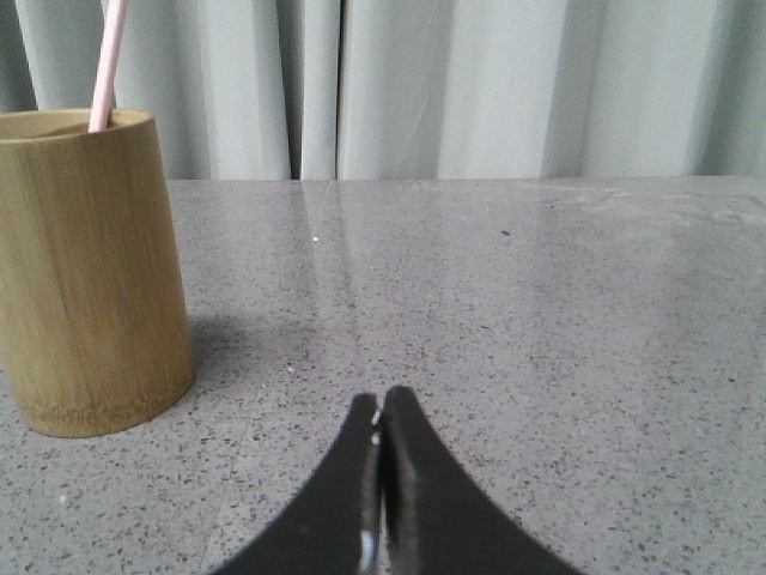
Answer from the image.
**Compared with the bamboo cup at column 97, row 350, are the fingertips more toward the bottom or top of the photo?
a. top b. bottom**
b.

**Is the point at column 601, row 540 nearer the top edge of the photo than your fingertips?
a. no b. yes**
a.

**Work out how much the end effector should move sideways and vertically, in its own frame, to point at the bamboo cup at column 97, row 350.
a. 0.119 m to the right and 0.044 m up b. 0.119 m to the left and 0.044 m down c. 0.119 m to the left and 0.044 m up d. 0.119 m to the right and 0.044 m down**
b.

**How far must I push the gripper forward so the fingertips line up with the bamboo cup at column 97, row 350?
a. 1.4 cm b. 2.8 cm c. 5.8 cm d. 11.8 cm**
d.

